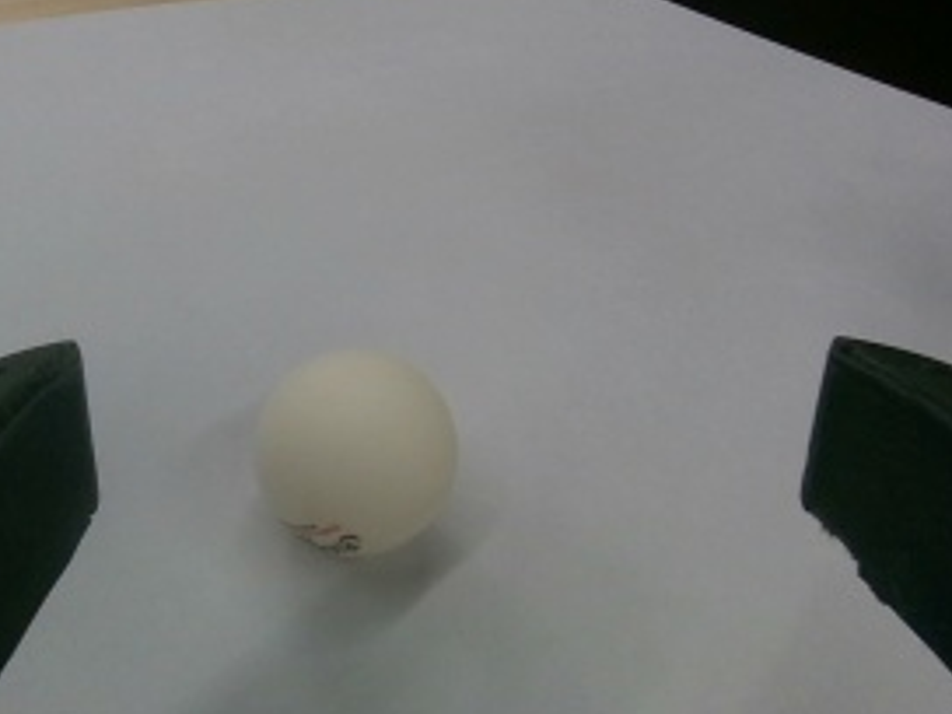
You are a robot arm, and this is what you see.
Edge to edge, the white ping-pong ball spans 3.7 centimeters.
